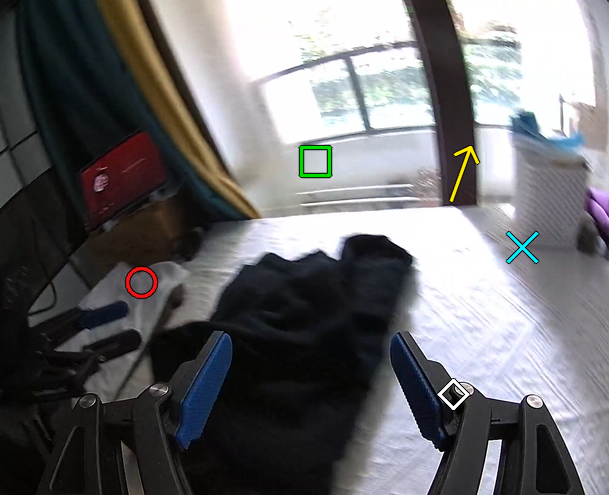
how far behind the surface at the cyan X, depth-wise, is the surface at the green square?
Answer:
160.8cm.
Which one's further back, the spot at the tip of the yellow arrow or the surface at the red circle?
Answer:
The surface at the red circle.
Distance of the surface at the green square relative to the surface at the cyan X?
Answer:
173.6cm.
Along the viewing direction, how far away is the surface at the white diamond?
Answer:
6.5cm.
